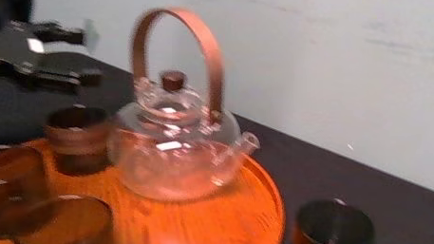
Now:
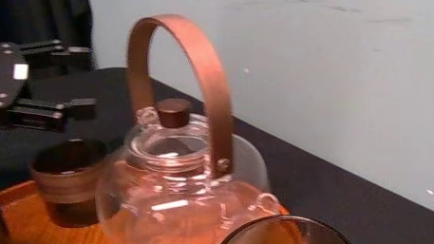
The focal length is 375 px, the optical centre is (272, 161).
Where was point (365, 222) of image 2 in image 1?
[306, 167]
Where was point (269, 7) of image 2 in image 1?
[225, 4]
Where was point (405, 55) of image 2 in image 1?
[332, 45]
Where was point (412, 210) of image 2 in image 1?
[339, 159]
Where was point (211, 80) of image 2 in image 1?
[212, 55]
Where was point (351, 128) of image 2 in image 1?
[292, 101]
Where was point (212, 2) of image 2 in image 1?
out of view
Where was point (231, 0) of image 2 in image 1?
out of view
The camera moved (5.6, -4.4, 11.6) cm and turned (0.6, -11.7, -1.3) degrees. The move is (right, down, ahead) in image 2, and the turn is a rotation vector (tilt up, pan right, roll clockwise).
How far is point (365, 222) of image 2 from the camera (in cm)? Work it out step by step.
Same point in image 1: (306, 167)
Lens distortion: small
Corrected for the turn = (306, 167) rotated by (-0.6, 11.7, 1.3) degrees = (386, 173)
Shift in y = 173 - 222 = -49 px
Pixels from centre = 173 - 161 = 12 px
Depth = (focal length × move down - pixels from centre × move ahead) / shift = (375 × (-4.4) - 12 × 11.6) / (-49) = (-1650 - 139.2) / (-49) = -1789.2 / (-49) = 36.5 cm
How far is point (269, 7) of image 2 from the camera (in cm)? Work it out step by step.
Same point in image 1: (225, 4)
Lens distortion: small
Corrected for the turn = (225, 4) rotated by (-0.6, 11.7, 1.3) degrees = (305, 9)
Shift in x = 305 - 269 = 36 px
Pixels from centre = 305 - 272 = 33 px
Depth = (focal length × move right - pixels from centre × move ahead) / shift = (375 × 5.6 - 33 × 11.6) / 36 = (2100 - 382.8) / 36 = 1717.2 / 36 = 47.7 cm
